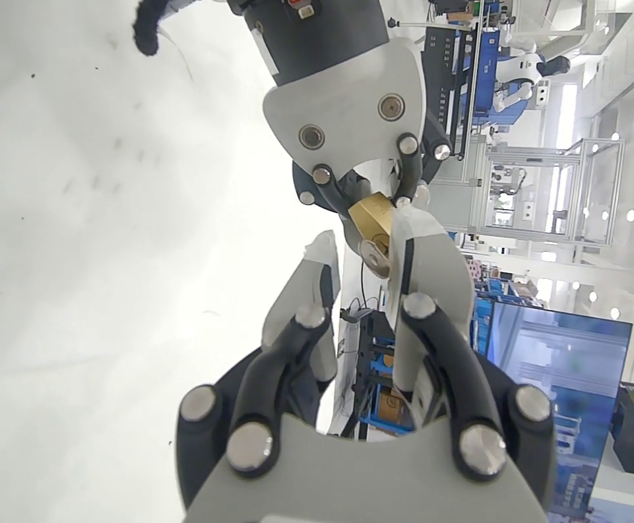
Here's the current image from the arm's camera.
Of the spot at (313, 297) and the key at (375, 258), the one in front from the camera's view is the spot at (313, 297).
The photo places the spot at (37, 307) at a depth of 20.7 centimeters.
The depth of the spot at (631, 10) is 361.8 centimeters.
Between the spot at (198, 310) and the spot at (60, 250), the nearer to the camera turns out to be the spot at (60, 250).
The spot at (501, 343) has a depth from the camera of 170.4 centimeters.
As the crow flies, the key at (375, 258) to the spot at (60, 250) is 19.9 centimeters.
